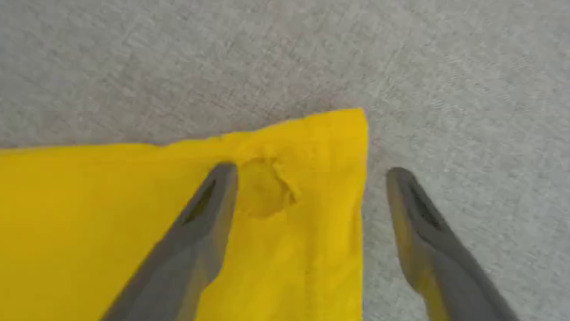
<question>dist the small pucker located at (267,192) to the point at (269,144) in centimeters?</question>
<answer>1.5 cm</answer>
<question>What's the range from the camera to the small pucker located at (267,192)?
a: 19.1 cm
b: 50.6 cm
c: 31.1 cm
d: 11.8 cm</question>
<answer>d: 11.8 cm</answer>
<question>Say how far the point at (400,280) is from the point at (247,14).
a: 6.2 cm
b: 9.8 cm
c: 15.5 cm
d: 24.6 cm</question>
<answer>b: 9.8 cm</answer>
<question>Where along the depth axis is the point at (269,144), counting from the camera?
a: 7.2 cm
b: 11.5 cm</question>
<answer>b: 11.5 cm</answer>
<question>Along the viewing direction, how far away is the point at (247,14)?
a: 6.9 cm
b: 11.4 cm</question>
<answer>b: 11.4 cm</answer>
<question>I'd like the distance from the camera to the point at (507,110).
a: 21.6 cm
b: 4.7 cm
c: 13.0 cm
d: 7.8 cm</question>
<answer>c: 13.0 cm</answer>
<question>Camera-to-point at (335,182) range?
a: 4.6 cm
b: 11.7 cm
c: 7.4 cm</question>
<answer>b: 11.7 cm</answer>
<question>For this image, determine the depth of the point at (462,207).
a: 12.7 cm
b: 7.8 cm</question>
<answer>a: 12.7 cm</answer>
